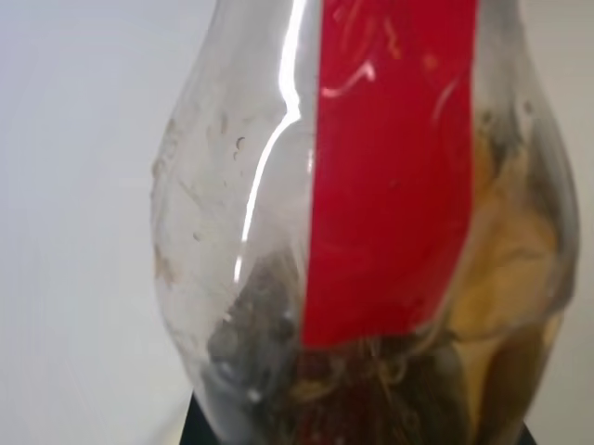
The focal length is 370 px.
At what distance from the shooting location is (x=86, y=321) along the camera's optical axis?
0.458 m

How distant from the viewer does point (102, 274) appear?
1.455 ft

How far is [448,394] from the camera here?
0.310ft

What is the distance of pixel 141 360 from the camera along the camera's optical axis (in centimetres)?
49.1

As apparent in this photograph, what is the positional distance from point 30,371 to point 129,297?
0.479ft

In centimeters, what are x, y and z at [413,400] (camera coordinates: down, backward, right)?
(3.7, -7.7, 2.5)

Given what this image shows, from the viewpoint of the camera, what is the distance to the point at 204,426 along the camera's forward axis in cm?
7.7

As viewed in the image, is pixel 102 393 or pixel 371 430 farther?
pixel 102 393

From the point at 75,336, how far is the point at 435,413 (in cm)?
49.9

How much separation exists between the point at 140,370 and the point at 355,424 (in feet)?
1.685

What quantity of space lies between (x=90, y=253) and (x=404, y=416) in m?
0.445

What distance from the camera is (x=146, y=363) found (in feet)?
1.621

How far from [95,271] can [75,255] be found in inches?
1.15

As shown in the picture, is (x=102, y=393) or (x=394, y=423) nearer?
(x=394, y=423)

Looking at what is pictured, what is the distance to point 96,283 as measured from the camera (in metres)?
0.447

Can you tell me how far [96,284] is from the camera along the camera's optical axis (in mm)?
447

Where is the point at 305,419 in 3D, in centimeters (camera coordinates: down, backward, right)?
(4.7, -8.9, 0.2)

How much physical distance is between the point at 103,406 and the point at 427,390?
0.529 metres

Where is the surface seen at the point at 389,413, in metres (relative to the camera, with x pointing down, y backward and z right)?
(0.034, -0.066, 0.017)

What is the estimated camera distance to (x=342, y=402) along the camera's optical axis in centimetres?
6.4
